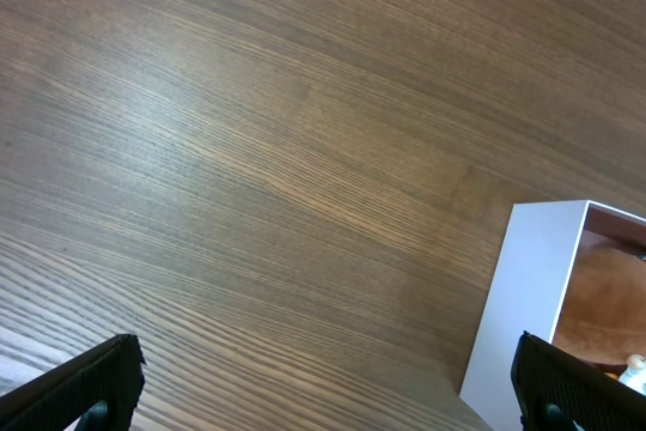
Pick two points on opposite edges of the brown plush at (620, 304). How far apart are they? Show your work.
Actual span ≈ 8.9 cm
Edge pixels: (604, 362), (634, 256)
Span in the image = √((634 − 604)² + (362 − 256)²) = 110 px
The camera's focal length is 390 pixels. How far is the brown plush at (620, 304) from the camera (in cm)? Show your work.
Depth = focal length × actual span / span in the image = 390 × 8.9 / 110 = 31.6 cm
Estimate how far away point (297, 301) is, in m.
0.344
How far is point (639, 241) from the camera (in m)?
0.351
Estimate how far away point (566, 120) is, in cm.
38.0
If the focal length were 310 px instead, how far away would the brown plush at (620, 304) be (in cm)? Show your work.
Depth = focal length × actual span / span in the image = 310 × 8.9 / 110 = 25.1 cm
